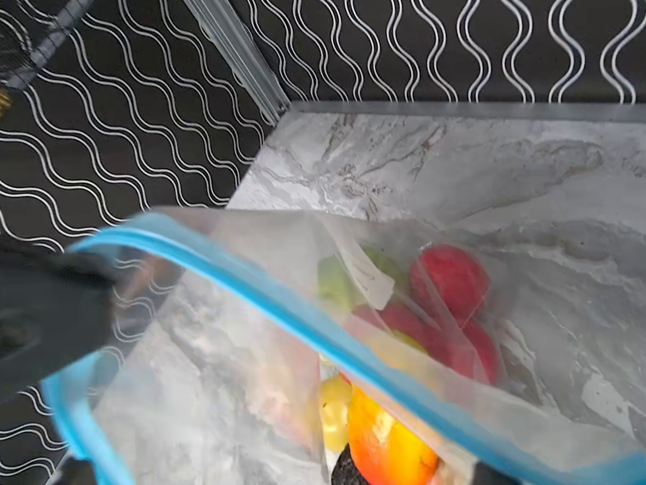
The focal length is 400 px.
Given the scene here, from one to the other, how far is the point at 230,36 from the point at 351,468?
0.558 metres

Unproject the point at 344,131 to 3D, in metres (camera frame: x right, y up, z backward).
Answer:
(0.025, 0.137, -0.534)

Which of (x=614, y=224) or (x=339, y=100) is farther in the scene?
(x=339, y=100)

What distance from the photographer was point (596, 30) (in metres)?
0.368

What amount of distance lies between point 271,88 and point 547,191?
445mm

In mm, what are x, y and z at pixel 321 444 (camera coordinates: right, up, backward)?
(-3, -162, -336)

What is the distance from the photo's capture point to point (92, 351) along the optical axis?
0.086 meters

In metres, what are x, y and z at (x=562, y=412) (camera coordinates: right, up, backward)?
(0.159, -0.108, -0.280)

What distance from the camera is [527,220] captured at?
0.361m

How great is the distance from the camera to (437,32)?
442mm

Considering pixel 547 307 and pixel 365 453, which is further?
pixel 547 307

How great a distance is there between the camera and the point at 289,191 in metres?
0.526

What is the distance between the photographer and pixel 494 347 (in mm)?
318

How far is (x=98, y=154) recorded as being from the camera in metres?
0.487

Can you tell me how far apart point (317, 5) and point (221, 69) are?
188mm

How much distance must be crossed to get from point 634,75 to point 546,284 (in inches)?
7.96

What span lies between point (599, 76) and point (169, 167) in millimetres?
511

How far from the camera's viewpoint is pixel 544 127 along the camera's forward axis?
40.0cm

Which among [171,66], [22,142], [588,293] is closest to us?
[588,293]

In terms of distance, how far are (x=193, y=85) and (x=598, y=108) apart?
0.490 metres

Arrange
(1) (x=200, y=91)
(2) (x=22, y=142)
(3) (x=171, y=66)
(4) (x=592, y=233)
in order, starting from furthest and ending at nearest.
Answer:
1. (1) (x=200, y=91)
2. (3) (x=171, y=66)
3. (2) (x=22, y=142)
4. (4) (x=592, y=233)

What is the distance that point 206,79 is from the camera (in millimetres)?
586
